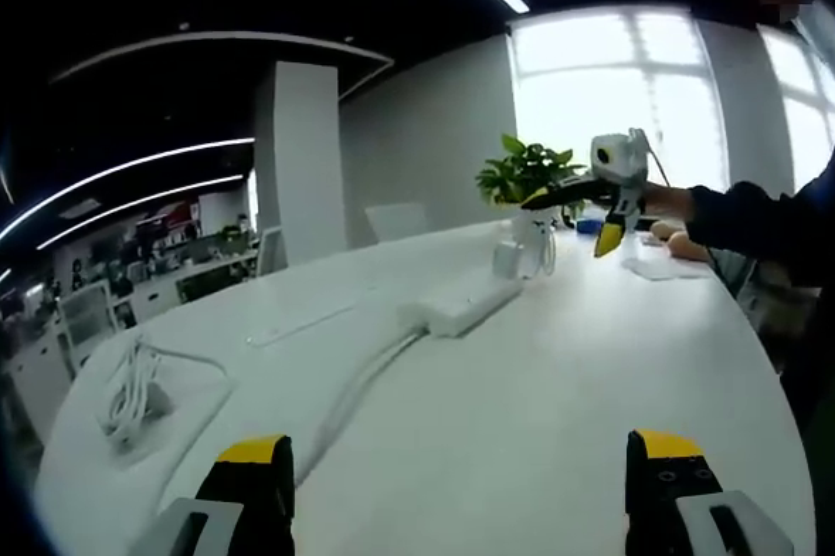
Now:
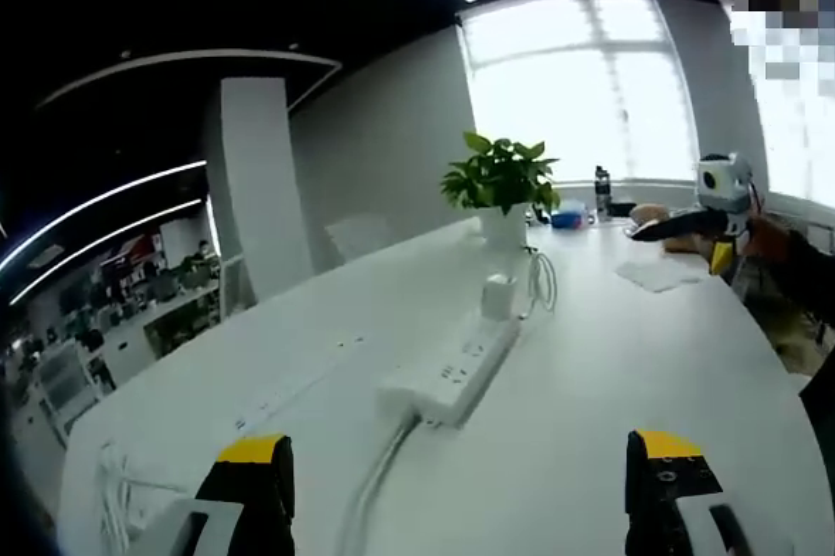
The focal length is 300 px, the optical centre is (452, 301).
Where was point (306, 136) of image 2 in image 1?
[354, 126]
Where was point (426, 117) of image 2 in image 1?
[471, 119]
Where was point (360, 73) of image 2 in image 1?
[411, 71]
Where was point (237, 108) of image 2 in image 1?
[289, 91]
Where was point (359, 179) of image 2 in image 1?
[401, 172]
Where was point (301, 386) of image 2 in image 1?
[332, 313]
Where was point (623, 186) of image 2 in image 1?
hidden
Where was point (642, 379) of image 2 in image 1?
[618, 328]
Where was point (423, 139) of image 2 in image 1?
[466, 141]
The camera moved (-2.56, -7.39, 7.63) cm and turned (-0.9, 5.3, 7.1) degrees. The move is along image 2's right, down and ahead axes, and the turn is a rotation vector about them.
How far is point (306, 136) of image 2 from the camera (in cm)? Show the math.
Match in image 1: (354, 126)
Lens distortion: too large to triangulate
Depth ≈ 305.6 cm
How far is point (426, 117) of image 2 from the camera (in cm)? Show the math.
Match in image 1: (471, 119)
Lens distortion: too large to triangulate
Depth ≈ 230.3 cm
